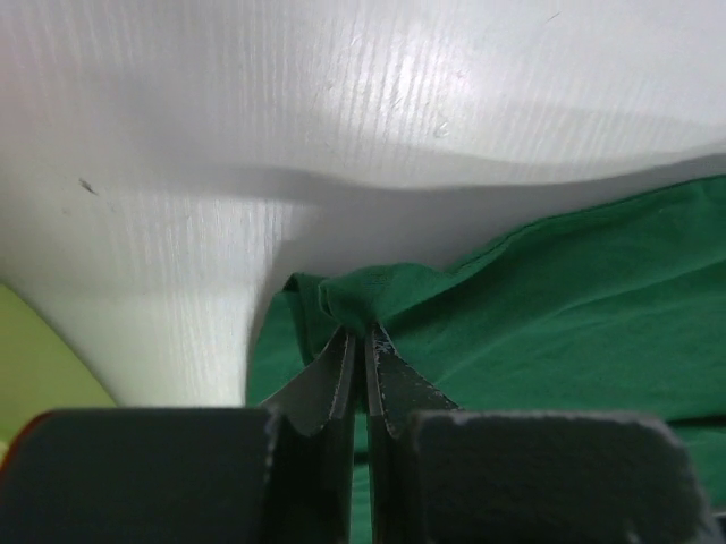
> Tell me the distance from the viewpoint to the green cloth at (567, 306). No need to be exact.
22 cm
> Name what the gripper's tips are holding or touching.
Green cloth
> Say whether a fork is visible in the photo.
No
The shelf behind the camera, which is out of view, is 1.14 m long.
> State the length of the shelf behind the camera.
The shelf behind the camera is 1.14 m long.
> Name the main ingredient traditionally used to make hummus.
Chickpeas
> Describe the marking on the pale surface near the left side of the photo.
A small dark mark
